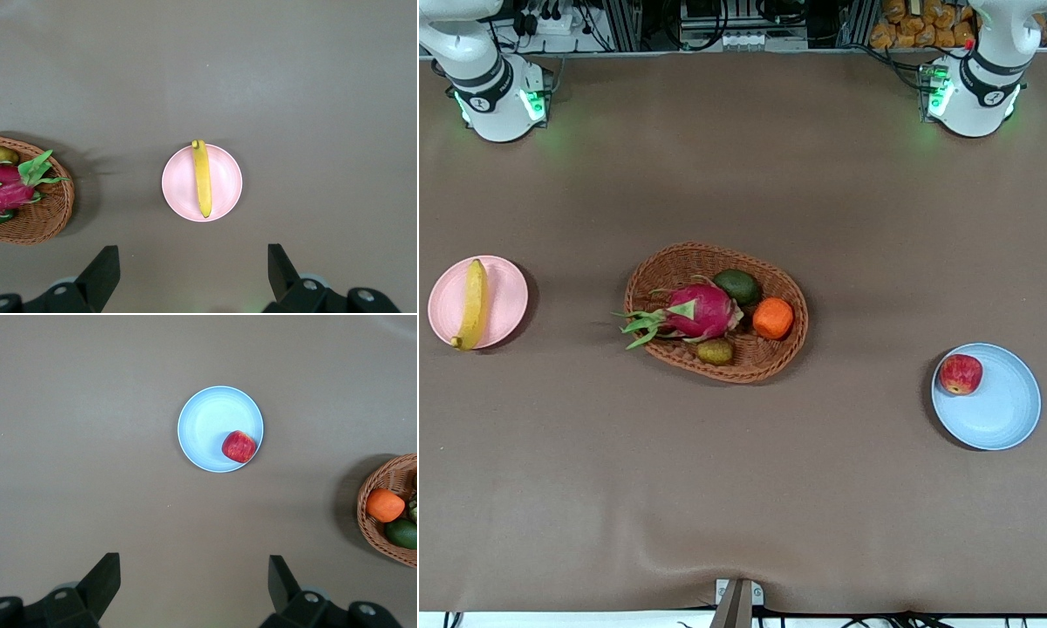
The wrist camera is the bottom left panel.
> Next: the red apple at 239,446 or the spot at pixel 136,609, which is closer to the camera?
It's the red apple at 239,446.
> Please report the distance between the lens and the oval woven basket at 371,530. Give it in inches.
The depth is 23.6 in.
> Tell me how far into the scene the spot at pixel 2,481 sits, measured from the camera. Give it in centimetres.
64.3 cm.
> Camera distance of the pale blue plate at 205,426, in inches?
About 23.8 in.
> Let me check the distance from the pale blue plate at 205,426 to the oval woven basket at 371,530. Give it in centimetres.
Looks like 46.9 cm.
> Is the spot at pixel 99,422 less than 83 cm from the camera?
Yes
